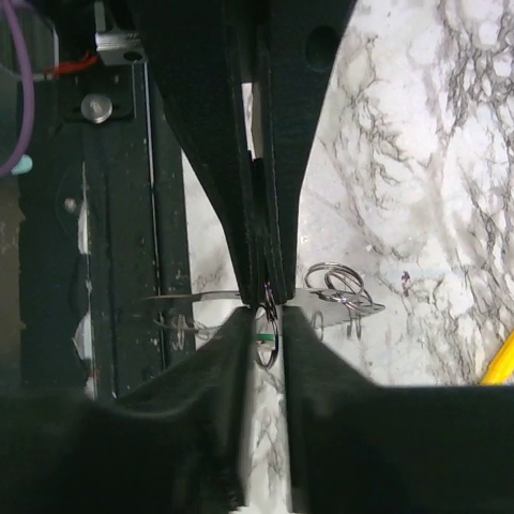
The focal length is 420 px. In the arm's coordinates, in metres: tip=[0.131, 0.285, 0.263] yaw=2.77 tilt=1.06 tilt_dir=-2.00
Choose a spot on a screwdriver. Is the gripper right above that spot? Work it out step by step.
Screwdriver: at (507, 361)
Going straight down, the gripper lands at: (268, 315)
Gap right in the picture: about 0.234 m
Gap up in the picture: about -0.032 m
Picture right, in the arm's axes = (cos(yaw), sin(yaw)) = (cos(2.77), sin(2.77)) = (-0.932, 0.363)
Picture up, in the arm's axes = (-sin(yaw), cos(yaw)) = (-0.363, -0.932)
Move = gap right * picture right + gap up * picture up = 0.234 * (-0.932, 0.363) + (-0.032) * (-0.363, -0.932) = (-0.206, 0.115) m
New position = tip + move = (0.131, 0.285) + (-0.206, 0.115) = (-0.075, 0.400) m
Length of the move = sqrt((-0.206)^2 + 0.115^2) = 0.236 m
Lined up (within 0.02 m)? 0.236 >= 0.02, so no
